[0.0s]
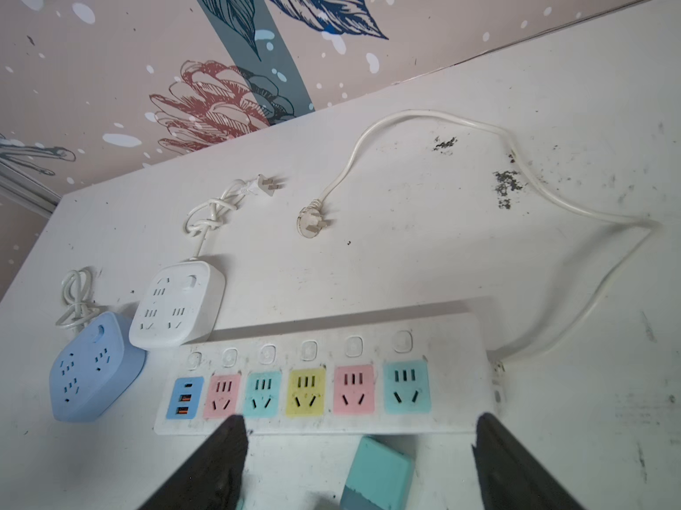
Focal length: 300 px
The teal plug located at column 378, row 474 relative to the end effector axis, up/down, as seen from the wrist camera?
13.4 cm down
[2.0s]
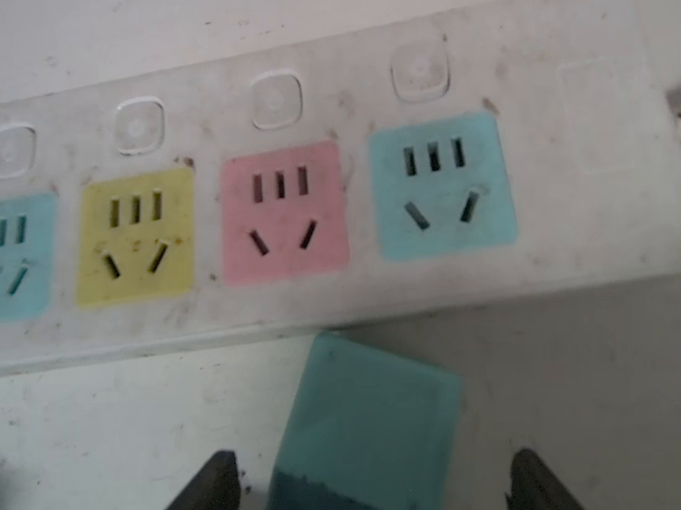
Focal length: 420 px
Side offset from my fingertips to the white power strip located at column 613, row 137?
6.2 cm to the right
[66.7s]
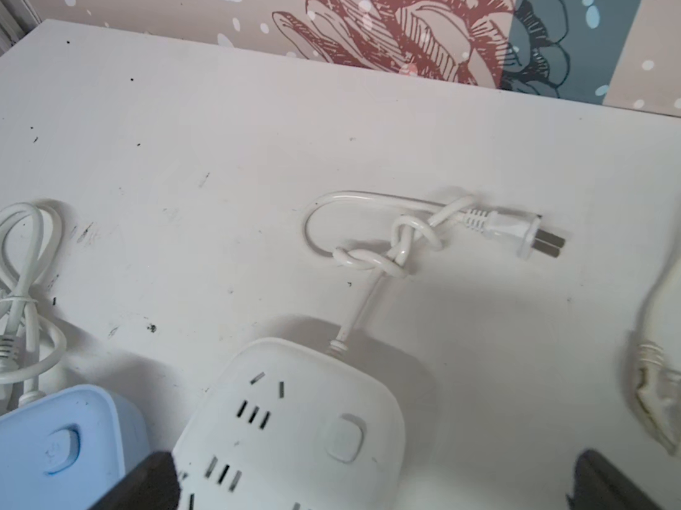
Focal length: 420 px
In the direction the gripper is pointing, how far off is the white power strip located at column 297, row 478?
5.4 cm
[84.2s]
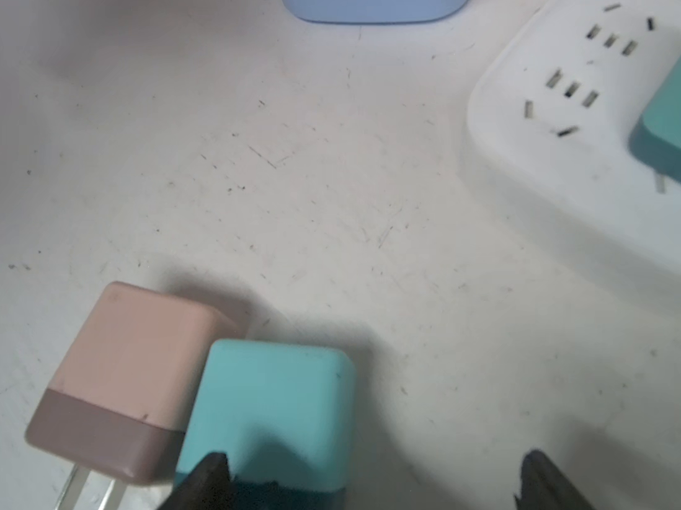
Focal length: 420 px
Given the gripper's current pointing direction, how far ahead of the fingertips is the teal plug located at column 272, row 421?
1.3 cm
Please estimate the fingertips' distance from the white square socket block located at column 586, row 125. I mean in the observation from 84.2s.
10.9 cm
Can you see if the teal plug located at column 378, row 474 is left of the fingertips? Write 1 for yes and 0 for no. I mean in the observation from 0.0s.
0
